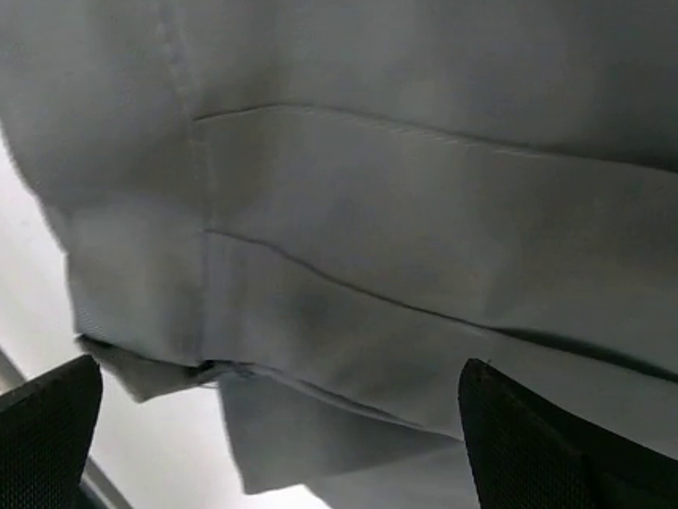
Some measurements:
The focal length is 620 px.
The forward offset of the fabric seen at [342, 159] from the gripper's fingertips along the tool axis is 4.5 centimeters.
Relative to the gripper, the fabric seen at [342, 159] is on the right.
